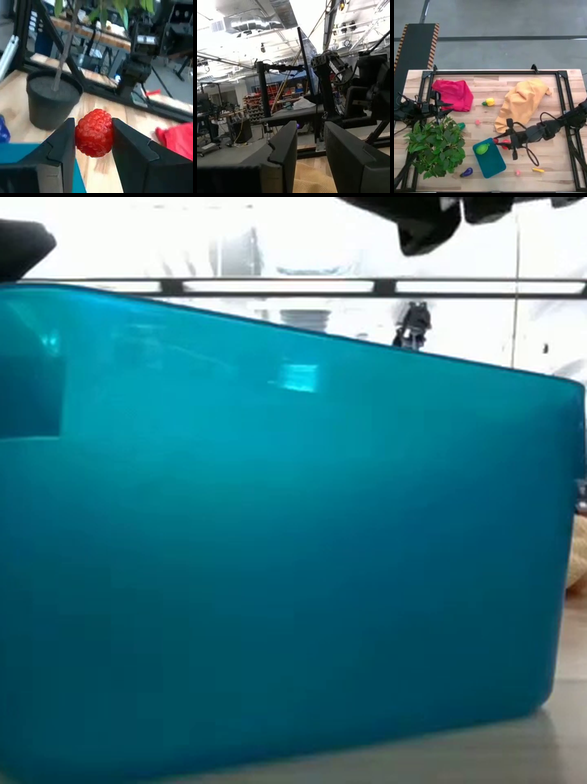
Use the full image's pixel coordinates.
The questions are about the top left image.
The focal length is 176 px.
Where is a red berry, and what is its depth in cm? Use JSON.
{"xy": [94, 133], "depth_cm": 9.3}
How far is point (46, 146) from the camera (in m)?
0.070
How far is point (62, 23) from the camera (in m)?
1.448
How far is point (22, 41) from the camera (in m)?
0.510
